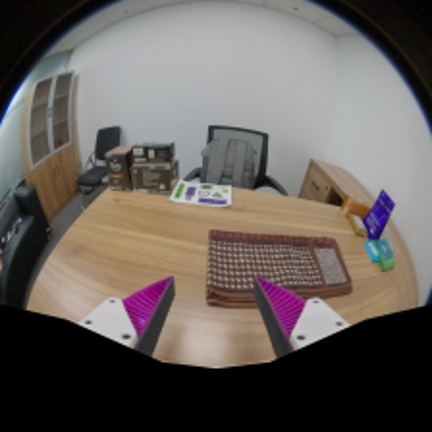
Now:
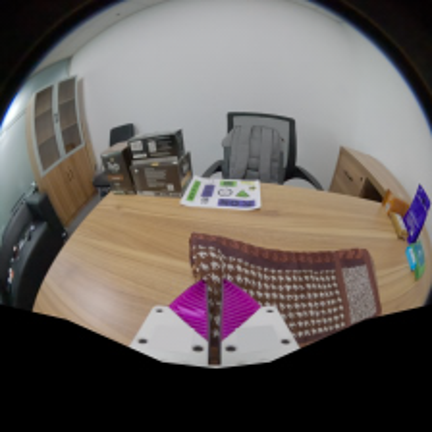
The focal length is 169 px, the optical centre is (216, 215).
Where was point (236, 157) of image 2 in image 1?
[213, 165]
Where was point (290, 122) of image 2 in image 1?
[263, 136]
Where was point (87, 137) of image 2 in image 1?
[75, 136]
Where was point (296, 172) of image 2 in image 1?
[265, 181]
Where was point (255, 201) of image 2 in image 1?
[227, 200]
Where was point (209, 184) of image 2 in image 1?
[191, 186]
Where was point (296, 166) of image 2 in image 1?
[265, 176]
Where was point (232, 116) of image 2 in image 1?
[212, 129]
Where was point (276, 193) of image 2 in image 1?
[244, 195]
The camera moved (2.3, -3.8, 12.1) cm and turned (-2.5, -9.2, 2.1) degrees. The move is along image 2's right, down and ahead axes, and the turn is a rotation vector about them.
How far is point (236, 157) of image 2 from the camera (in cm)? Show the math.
Same point in image 1: (213, 165)
Lens distortion: small
With the camera's turn undone = (213, 165) rotated by (2.5, 9.2, -2.1) degrees = (238, 156)
Shift in x = 238 - 236 = 2 px, too small to triangulate
Estimated depth ≈ 80.1 cm
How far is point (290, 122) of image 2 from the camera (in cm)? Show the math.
Same point in image 1: (263, 136)
Lens distortion: too large to triangulate
Estimated depth ≈ 81.5 cm
